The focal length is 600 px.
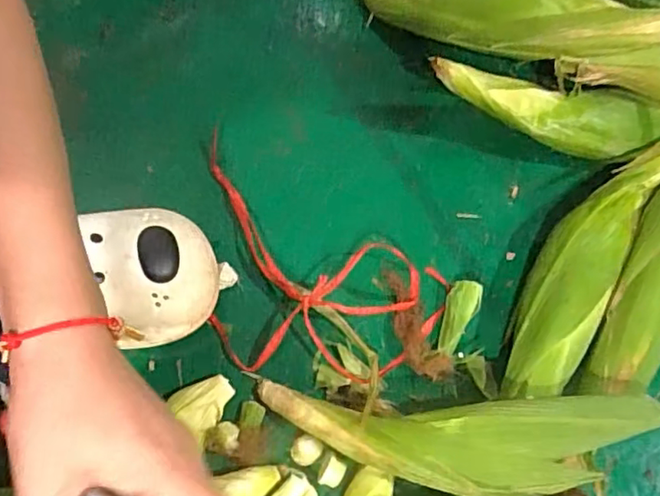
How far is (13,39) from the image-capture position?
0.285m

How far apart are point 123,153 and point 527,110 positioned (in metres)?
0.373

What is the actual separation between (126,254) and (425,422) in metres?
0.252

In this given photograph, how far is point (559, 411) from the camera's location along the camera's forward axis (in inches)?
16.91

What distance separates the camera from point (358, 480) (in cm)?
45.1

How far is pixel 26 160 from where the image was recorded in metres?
0.280

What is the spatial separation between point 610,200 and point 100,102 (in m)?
0.483

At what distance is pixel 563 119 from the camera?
533mm

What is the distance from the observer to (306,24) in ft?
2.153

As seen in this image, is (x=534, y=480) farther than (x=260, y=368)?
No

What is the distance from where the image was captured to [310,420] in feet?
1.509

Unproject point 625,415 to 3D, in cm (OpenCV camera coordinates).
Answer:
(21.1, 12.0, 43.2)

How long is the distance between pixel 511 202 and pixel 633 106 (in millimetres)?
126

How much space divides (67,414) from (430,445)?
0.259m

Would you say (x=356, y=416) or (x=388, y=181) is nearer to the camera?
(x=356, y=416)

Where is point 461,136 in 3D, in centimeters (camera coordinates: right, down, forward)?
(12.6, -10.7, 59.5)

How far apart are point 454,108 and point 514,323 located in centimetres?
22.4

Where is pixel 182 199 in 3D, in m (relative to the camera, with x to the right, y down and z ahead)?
(-0.138, -0.045, 0.564)

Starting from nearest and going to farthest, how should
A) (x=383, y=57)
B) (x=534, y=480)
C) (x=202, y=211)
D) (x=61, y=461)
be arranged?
(x=61, y=461) < (x=534, y=480) < (x=202, y=211) < (x=383, y=57)

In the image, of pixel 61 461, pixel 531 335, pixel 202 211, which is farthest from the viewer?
pixel 202 211

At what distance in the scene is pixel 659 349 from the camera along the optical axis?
472mm

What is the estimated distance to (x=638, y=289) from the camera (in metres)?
0.477

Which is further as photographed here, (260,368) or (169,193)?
(169,193)
